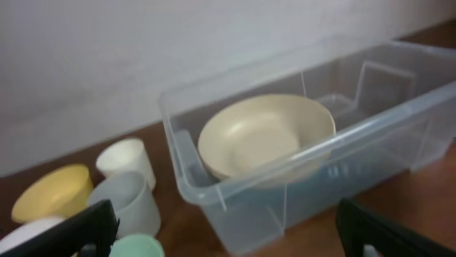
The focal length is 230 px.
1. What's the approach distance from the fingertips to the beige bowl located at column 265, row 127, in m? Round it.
0.32
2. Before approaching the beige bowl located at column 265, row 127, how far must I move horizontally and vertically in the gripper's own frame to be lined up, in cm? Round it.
7 to the right and 12 down
